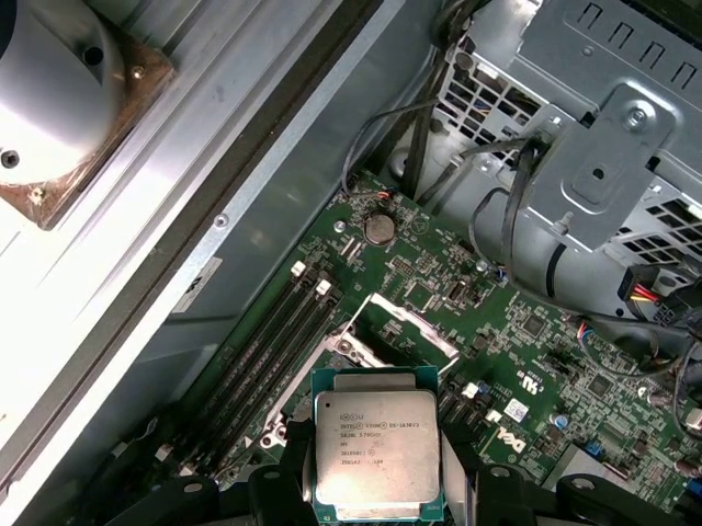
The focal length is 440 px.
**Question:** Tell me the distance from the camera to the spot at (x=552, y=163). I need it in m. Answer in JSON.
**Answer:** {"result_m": 0.218}

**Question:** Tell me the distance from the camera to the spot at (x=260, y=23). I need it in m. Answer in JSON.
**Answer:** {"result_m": 0.328}

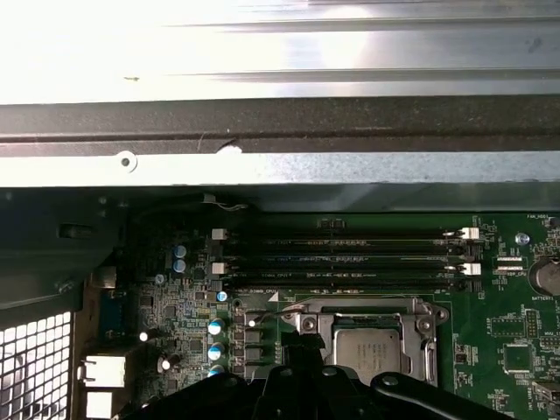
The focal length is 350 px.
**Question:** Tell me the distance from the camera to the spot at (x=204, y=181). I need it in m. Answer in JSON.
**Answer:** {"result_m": 0.075}

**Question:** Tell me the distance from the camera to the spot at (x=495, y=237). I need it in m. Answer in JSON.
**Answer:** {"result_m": 0.215}

